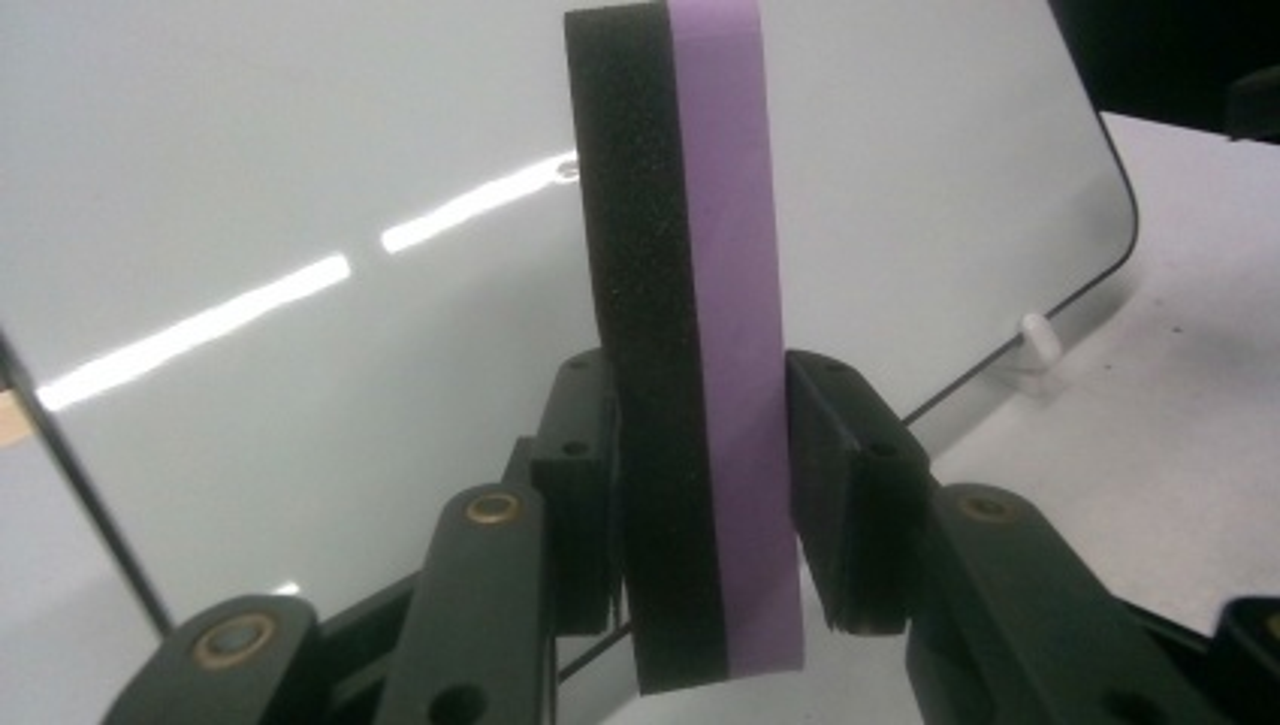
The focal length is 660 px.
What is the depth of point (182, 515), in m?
0.148
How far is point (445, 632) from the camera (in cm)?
5.4
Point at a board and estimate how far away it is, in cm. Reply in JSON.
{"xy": [303, 228], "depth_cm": 16.4}
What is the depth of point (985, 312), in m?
0.255
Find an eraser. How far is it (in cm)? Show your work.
Pixel: (701, 348)
Opposite edges: (606, 352), (780, 334)
Size in pixels = √((780 − 606)² + (352 − 334)²) = 175 px
True size ≈ 2.5 cm
Depth = focal length × true size ÷ size in pixels = 660 × 2.5 ÷ 175 = 9.4 cm
